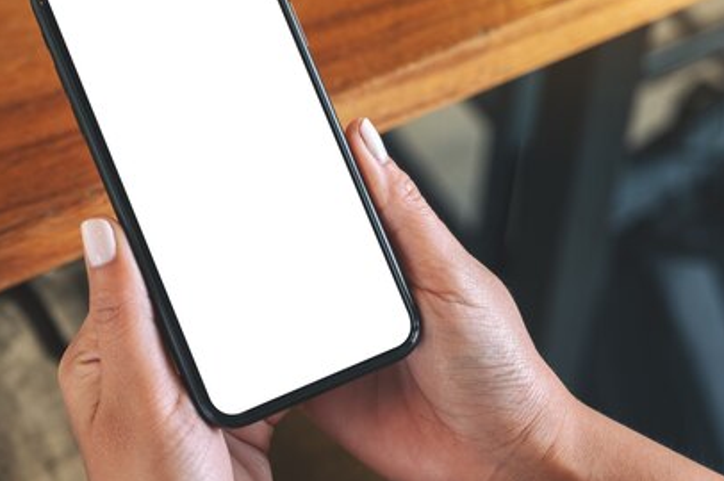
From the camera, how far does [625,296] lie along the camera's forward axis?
42.3 inches

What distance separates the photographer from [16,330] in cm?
62

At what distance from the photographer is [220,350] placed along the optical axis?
1.47ft

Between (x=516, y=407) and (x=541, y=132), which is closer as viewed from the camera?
(x=516, y=407)

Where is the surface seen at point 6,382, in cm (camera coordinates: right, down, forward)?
(-18, 7, 60)

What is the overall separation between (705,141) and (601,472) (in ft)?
1.97

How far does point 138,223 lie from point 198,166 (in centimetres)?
3

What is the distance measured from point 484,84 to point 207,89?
0.39ft

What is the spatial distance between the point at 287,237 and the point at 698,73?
48.3 inches

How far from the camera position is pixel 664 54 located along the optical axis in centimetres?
104

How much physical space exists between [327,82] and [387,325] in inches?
3.9

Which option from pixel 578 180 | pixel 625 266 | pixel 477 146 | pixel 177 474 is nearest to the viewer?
pixel 177 474

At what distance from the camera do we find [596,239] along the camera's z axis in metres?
0.87

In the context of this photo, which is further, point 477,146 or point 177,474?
point 477,146

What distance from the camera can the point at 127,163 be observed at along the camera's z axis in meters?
0.43

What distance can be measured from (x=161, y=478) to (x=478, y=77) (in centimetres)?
21

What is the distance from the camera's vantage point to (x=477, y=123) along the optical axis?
152cm

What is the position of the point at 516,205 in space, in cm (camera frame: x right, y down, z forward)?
(12, -3, 92)

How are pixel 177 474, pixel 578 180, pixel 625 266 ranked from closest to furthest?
1. pixel 177 474
2. pixel 578 180
3. pixel 625 266

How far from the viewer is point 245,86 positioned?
0.45 meters

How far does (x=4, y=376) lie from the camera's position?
598mm

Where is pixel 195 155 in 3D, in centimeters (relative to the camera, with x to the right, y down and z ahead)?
(-6, -3, 45)
